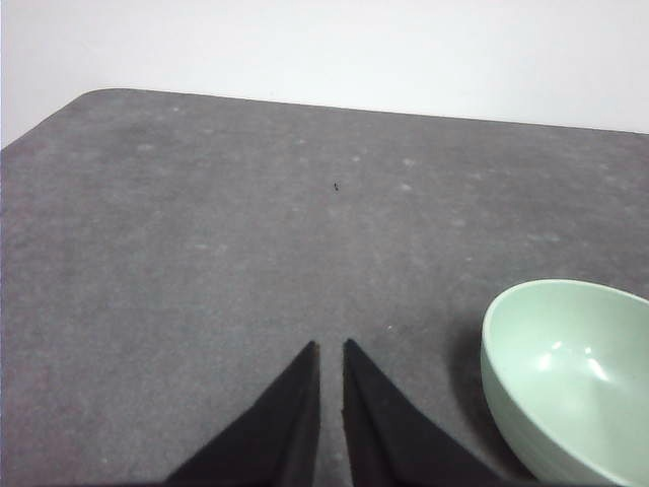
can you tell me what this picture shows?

a dark grey speckled surface with a pale green bowl at the lower right, a white background behind it, and dark gripper fingers at the bottom.

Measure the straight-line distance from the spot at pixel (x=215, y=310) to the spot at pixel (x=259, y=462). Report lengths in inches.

9.5 inches

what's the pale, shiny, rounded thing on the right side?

a light green bowl

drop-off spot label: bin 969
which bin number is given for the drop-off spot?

bin 969

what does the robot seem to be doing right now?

the open gripper is hovering over a mostly empty dark surface, with no clear task underway yet.

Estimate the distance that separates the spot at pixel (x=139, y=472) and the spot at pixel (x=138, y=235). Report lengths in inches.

8.0 inches

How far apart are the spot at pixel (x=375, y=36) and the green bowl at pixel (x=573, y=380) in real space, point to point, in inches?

21.1 inches

